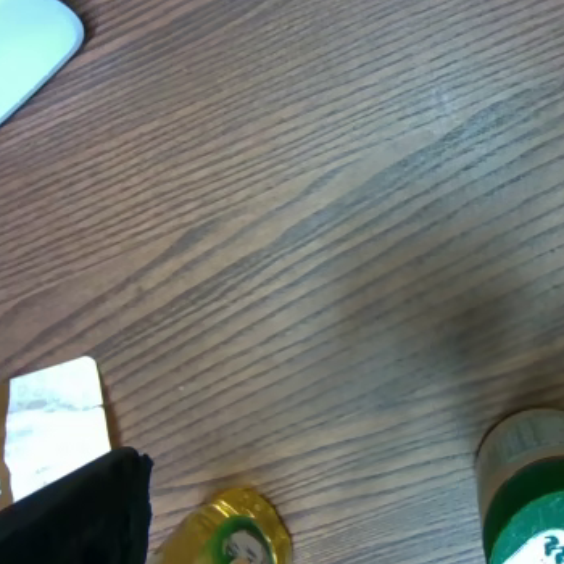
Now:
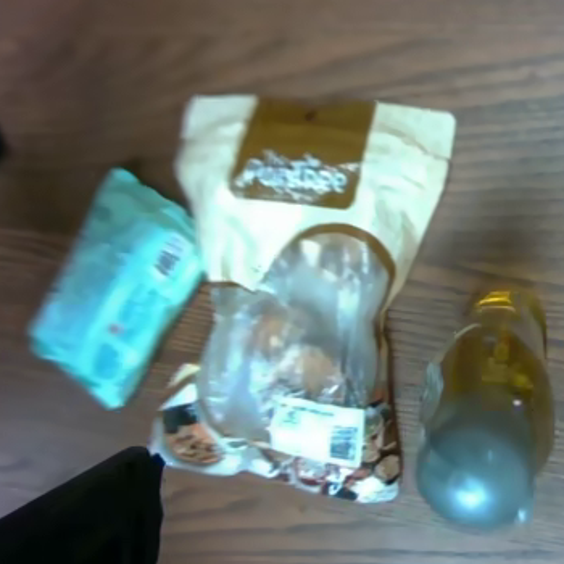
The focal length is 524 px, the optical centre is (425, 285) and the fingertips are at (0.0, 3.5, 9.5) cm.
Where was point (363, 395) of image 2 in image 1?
out of view
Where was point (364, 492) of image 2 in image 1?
out of view
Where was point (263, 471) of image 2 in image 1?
out of view
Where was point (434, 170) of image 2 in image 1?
[91, 421]
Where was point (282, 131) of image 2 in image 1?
out of view
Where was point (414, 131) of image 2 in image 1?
[57, 392]
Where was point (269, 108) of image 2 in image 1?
out of view
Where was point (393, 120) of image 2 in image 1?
[31, 391]
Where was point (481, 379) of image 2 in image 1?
out of view
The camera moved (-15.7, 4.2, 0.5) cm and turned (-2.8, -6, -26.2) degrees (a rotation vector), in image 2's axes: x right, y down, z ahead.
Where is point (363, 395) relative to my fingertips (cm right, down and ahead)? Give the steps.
Same point in image 1: out of view, so can't triangulate
Estimated depth ≈ 27.8 cm
Right of the camera = (x - centre x) · depth / focal length = (363 - 425) · 27.8 / 524 = -3.3 cm
Down from the camera = (y - centre y) · depth / focal length = (395 - 285) · 27.8 / 524 = 5.8 cm
From the fingertips = (right, down, depth) - fingertips = (-3.3, 5.8, 27.8) - (0.0, 3.5, 9.5) = (-3.3, 2.3, 18.3) cm
Is that point where the fingertips would close? no
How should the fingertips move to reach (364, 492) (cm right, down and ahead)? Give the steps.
Same point in image 1: out of view, so can't triangulate
Estimated depth ≈ 30.1 cm
Right of the camera = (x - centre x) · depth / focal length = (364 - 425) · 30.1 / 524 = -3.5 cm
Down from the camera = (y - centre y) · depth / focal length = (492 - 285) · 30.1 / 524 = 11.9 cm
From the fingertips = (right, down, depth) - fingertips = (-3.5, 11.9, 30.1) - (0.0, 3.5, 9.5) = (-3.5, 8.4, 20.6) cm
Is that point where the fingertips would close? no
